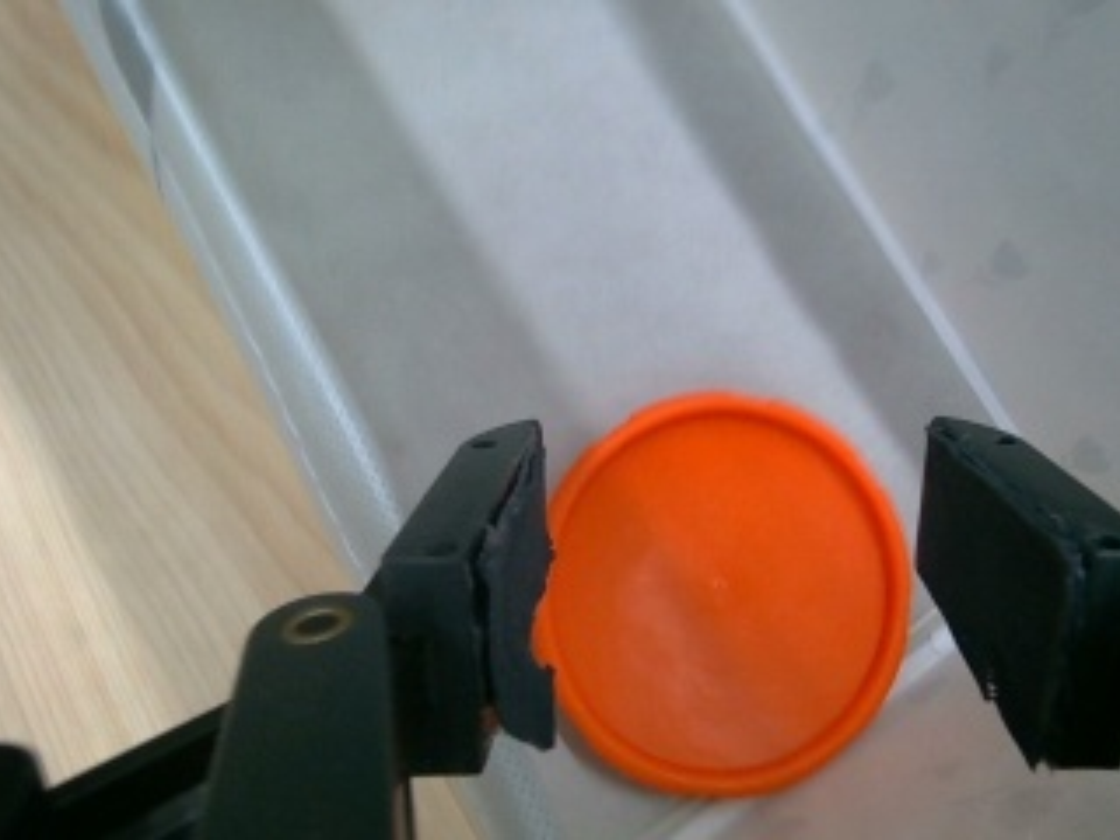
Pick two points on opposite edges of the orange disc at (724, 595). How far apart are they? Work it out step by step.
Physical size ≈ 14.5 cm
Opposite edges: (702, 791), (747, 402)
Size in pixels = √((747 - 702)² + (791 - 402)²) = 392 px
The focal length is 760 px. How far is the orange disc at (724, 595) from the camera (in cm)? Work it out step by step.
Depth = focal length · physical size / size in pixels = 760 · 14.5 / 392 = 28.1 cm
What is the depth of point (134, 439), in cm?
27.0
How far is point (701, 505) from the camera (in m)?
0.296
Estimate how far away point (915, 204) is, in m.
0.357
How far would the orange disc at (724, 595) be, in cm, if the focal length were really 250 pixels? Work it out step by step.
Depth = focal length · physical size / size in pixels = 250 · 14.5 / 392 = 9.2 cm
